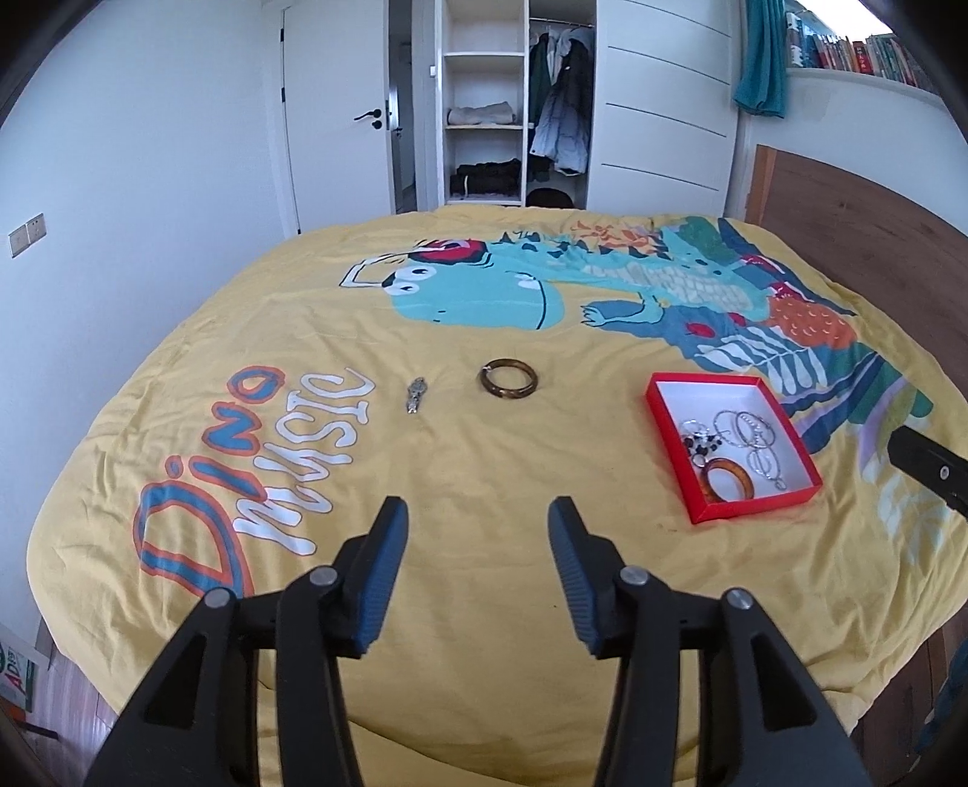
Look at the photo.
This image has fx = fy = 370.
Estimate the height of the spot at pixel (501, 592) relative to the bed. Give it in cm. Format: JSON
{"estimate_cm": 0.0}
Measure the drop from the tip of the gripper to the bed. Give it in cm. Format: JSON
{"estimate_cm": 19.1}
